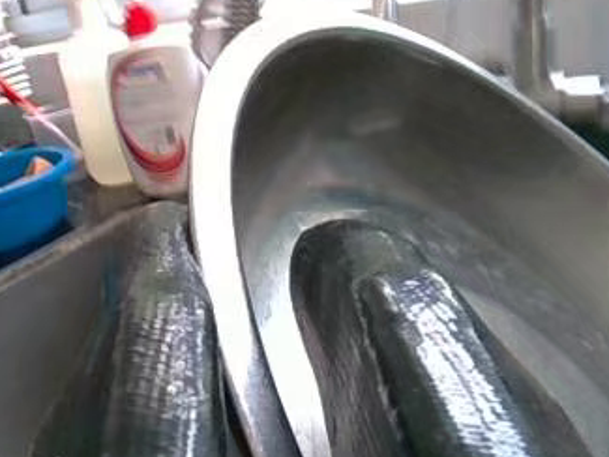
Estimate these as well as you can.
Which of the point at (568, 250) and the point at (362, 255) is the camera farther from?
the point at (568, 250)
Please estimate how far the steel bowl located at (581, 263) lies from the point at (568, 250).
0.5 cm
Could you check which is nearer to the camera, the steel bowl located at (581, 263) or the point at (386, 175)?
the point at (386, 175)
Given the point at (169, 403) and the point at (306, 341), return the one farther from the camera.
the point at (306, 341)
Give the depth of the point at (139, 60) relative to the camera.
62.9 cm
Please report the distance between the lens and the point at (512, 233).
21.4 cm
